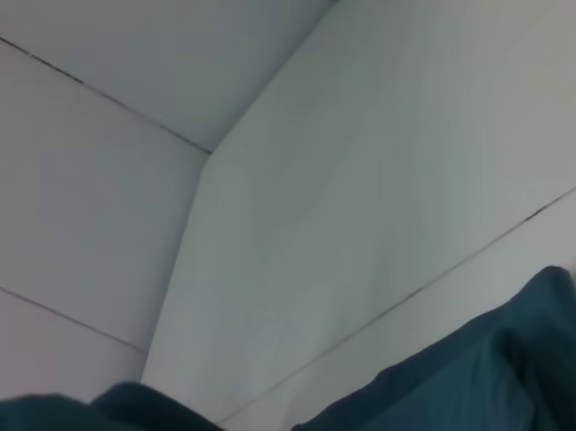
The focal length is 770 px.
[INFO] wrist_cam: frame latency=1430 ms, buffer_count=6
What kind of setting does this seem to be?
It looks like a dim indoor space with plain, pale panelled surfaces.
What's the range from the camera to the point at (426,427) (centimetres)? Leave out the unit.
44.2
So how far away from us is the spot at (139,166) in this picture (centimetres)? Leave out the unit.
124.1
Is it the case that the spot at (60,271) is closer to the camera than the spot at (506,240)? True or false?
False
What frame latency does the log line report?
1430 ms
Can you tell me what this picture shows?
It shows pale, plain panels with thin dark seams, seen at a tilt, with soft-looking dark teal shapes along the bottom edge.
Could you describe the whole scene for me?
Most of the view is filled with smooth white and light grey surfaces, crossed by thin dark lines and meeting at angled edges. Dark teal shapes that look like fabric or something soft come in along the bottom and the lower right. The lighting is dim and the view is tilted.
